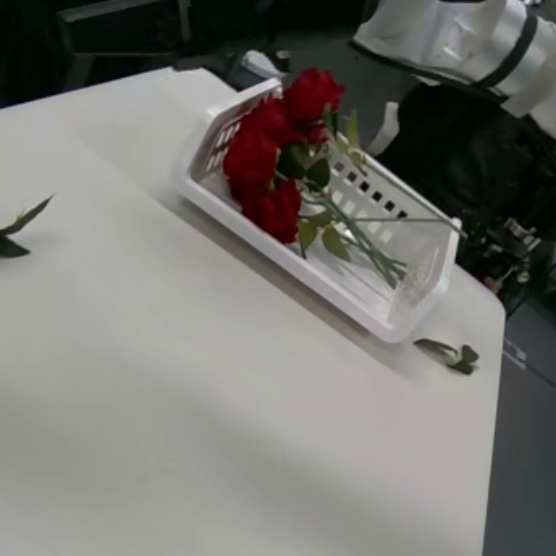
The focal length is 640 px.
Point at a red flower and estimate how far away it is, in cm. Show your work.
Location: (278, 214)
Edges: (243, 211), (298, 211)
Size in pixels = 298 - 243 = 55 px
Physical size ~ 7.2 cm
Distance from the camera = focal length * physical size / size in pixels = 640 * 7.2 / 55 = 83.8 cm
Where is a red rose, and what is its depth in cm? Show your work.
Location: (309, 99)
Edges: (292, 119), (332, 79)
Size in pixels = sqrt((332 - 292)**2 + (119 - 79)**2) = 57 px
Physical size ~ 7.8 cm
Distance from the camera = focal length * physical size / size in pixels = 640 * 7.8 / 57 = 87.6 cm
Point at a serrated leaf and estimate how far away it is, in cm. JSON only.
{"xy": [333, 241], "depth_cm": 89.0}
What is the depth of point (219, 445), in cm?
58.0
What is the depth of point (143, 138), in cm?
86.5
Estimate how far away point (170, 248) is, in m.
0.73
